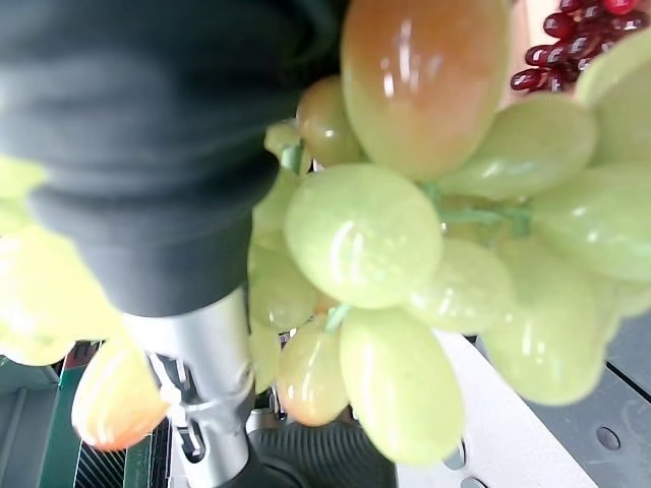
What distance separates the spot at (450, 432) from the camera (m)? About 0.082 metres.
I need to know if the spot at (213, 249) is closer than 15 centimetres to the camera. Yes.
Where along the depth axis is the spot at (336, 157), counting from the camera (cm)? 8.4 centimetres, roughly.
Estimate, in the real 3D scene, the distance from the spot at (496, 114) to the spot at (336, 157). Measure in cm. roughly 3.8 centimetres
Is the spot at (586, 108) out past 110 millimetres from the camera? No.
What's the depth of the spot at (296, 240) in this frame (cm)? The spot at (296, 240) sits about 7.6 centimetres away.
